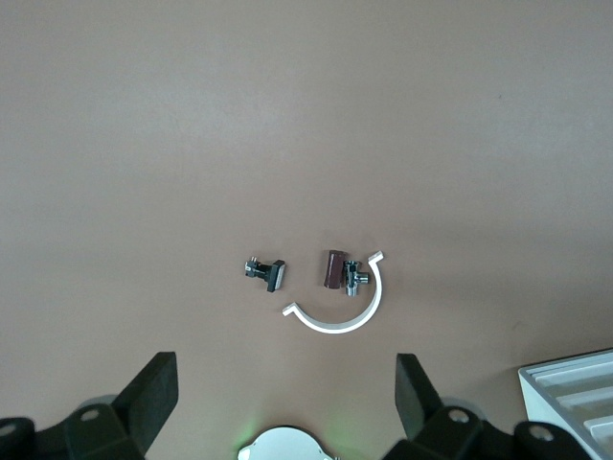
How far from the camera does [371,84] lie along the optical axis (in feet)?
1.905

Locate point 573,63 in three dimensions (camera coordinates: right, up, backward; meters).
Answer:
(0.398, 0.257, -0.556)

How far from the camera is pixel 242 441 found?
721mm

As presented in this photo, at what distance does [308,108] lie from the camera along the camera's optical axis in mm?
594

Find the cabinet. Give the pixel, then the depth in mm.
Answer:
(575,392), 609 mm

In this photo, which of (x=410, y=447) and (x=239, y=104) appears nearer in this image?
(x=410, y=447)

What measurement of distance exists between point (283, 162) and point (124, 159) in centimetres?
27.3

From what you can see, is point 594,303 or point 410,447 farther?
point 594,303

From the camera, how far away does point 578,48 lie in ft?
1.808

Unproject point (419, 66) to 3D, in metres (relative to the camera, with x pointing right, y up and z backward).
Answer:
(0.169, 0.259, -0.571)

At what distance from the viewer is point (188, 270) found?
2.167 ft

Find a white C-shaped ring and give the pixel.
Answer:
(346, 328)

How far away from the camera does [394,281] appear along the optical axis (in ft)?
2.097

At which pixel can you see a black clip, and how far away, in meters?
(267,271), 0.631 meters

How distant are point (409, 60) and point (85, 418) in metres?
0.606

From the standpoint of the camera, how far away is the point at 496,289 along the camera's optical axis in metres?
0.630

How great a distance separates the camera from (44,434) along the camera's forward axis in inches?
4.08

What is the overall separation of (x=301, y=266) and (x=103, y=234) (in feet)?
1.171

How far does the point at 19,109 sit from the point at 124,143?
7.42 inches

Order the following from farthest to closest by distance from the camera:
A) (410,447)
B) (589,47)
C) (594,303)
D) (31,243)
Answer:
(31,243) → (594,303) → (589,47) → (410,447)
